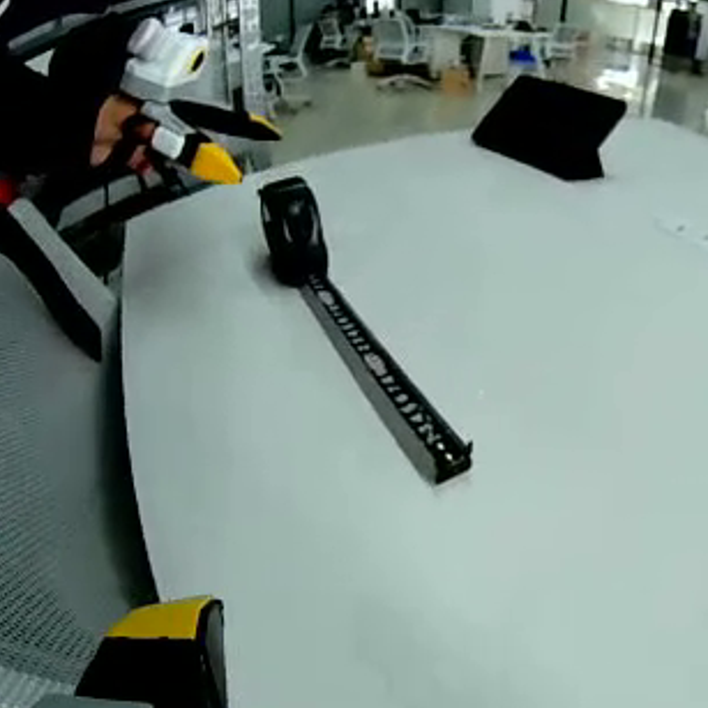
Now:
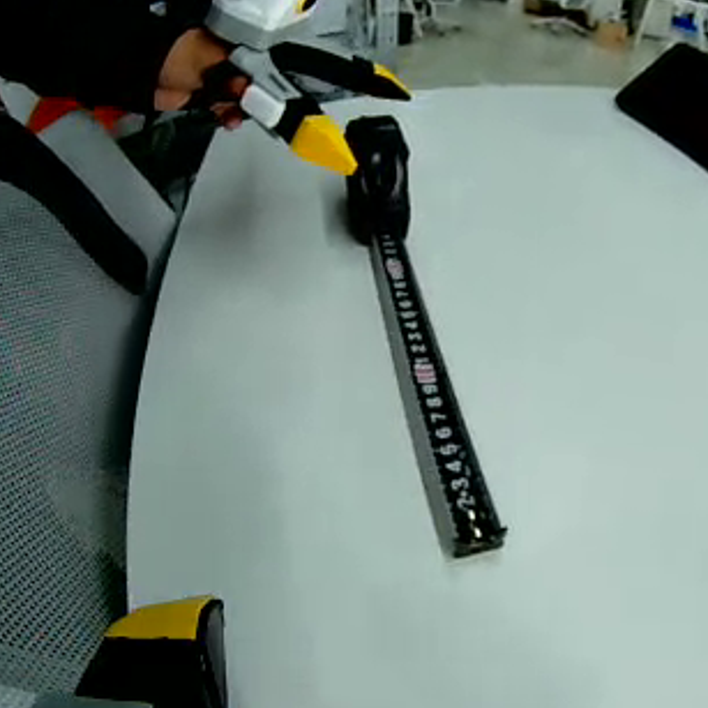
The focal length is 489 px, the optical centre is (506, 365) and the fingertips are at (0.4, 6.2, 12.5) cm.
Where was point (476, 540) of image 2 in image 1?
[451, 463]
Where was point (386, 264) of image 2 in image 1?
[318, 295]
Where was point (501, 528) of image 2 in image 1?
[467, 450]
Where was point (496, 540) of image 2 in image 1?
[466, 460]
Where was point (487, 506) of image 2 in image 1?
[452, 435]
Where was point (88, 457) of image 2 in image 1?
[89, 488]
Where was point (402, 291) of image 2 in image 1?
[337, 312]
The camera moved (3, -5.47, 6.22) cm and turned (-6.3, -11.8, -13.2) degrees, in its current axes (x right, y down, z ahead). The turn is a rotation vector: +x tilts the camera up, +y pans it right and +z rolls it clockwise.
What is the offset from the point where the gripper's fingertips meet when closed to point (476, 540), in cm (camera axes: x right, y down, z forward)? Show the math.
Match in image 1: (451, 463)
Lens distortion: small
Without the rotation = (451, 463) rotated by (6.3, 11.8, 13.2) degrees = (537, 405)
Shift in y = 405 - 540 = -135 px
Pixels from centre = 405 - 365 = 40 px
Depth = (focal length * move down - pixels from centre * move ahead) / shift = (489 * (-5.47) - 40 * 6.22) / (-135) = (-2674.83 - 248.8) / (-135) = -2923.63 / (-135) = 21.7 cm
Right of the camera ~ -1.4 cm
Down from the camera ~ 8.1 cm
Offset = (right, down, depth) - fingertips = (-1.4, 8.1, 21.7) - (0.4, 6.2, 12.5) = (-1.8, 1.9, 9.2) cm
Would closing now pinch that exact spot? no
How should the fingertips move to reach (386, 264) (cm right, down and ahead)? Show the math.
Match in image 1: (318, 295)
Lens distortion: too large to triangulate
Depth ~ 33.0 cm
Right of the camera ~ -8.4 cm
Down from the camera ~ -7.1 cm
Offset = (right, down, depth) - fingertips = (-8.4, -7.1, 33.0) - (0.4, 6.2, 12.5) = (-8.8, -13.3, 20.5) cm
Would closing now pinch that exact spot? no
